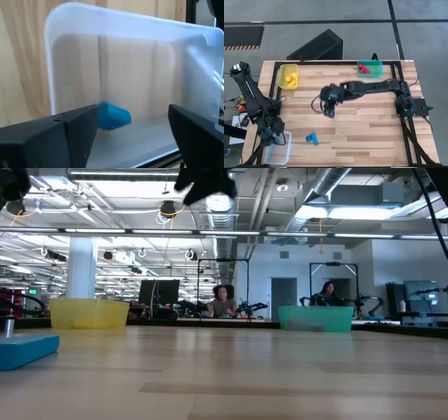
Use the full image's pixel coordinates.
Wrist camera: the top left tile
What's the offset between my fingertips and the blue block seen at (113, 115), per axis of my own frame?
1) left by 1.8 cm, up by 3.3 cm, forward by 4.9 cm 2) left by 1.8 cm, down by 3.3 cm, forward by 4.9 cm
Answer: 2
